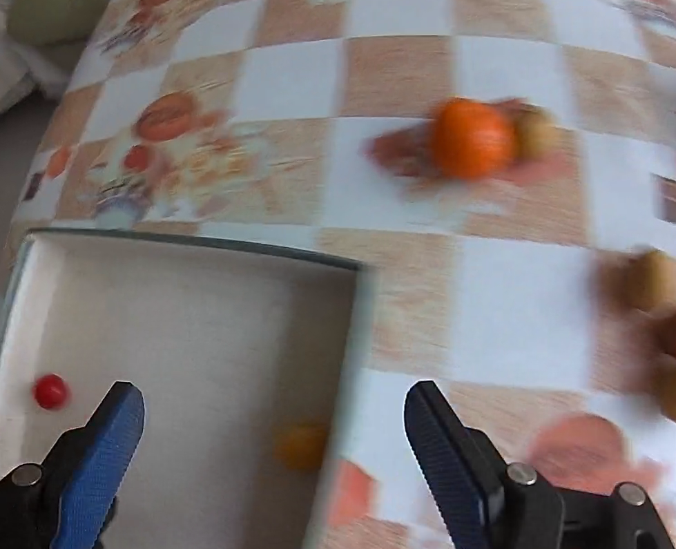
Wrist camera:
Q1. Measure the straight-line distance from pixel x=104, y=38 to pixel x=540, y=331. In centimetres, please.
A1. About 40.6 centimetres.

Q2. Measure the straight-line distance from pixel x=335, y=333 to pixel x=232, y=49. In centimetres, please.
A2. About 20.1 centimetres.

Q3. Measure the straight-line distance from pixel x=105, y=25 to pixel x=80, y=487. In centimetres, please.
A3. About 41.3 centimetres.

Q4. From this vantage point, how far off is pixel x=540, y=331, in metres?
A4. About 0.165 metres.

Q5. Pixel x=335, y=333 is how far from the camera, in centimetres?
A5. About 18.1 centimetres.

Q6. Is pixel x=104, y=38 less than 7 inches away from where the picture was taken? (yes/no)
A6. No.

